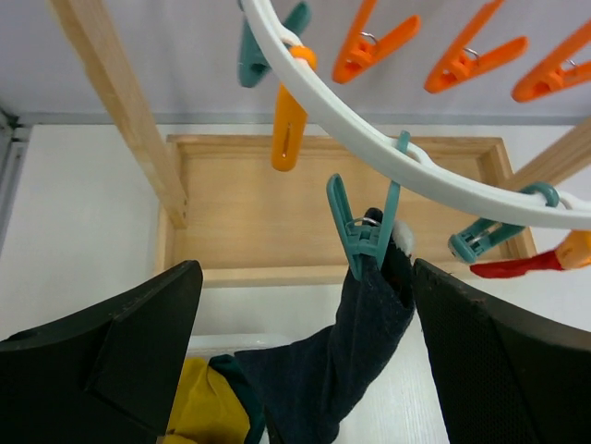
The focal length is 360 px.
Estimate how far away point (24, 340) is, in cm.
6.8
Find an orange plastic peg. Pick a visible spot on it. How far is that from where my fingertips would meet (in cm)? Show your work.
Where the fingertips would meet: pixel (302, 269), depth ~ 14.9 cm
Orange plastic peg: pixel (547, 79), depth ~ 21.9 cm
Ahead = object depth - fingertip depth = 21.9 - 14.9 = 7.0 cm
Right of the fingertips ~ 15.0 cm
Down from the fingertips ~ -10.7 cm
Total distance = sqrt(ahead**2 + right**2 + down**2) = sqrt(7.0**2 + 15.0**2 + (-10.7)**2) = 19.7 cm
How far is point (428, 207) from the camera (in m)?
0.614
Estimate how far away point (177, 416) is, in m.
0.406
